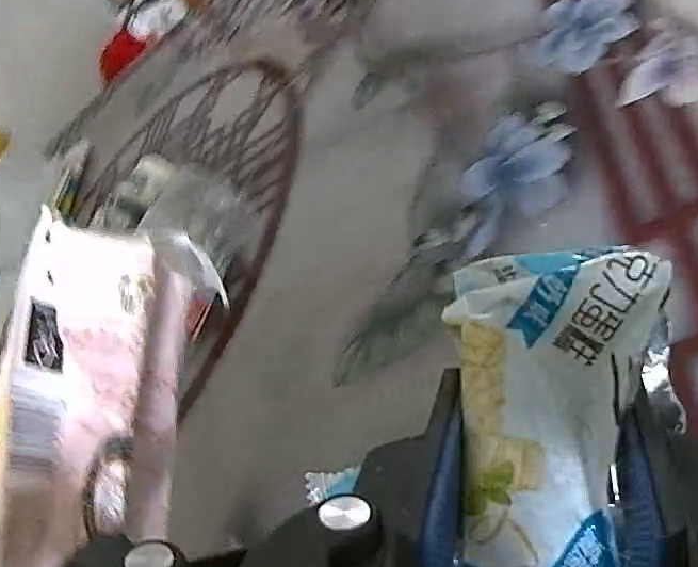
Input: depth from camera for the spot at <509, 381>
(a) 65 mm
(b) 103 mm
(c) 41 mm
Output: b
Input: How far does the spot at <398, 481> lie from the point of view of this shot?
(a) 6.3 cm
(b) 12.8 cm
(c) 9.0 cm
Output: c
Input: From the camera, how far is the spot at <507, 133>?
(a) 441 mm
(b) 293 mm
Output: b
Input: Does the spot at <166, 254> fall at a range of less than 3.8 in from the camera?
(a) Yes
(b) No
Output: b
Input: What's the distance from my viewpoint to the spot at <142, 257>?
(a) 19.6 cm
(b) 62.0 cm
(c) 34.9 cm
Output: a
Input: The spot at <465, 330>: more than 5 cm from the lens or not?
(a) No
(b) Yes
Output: b
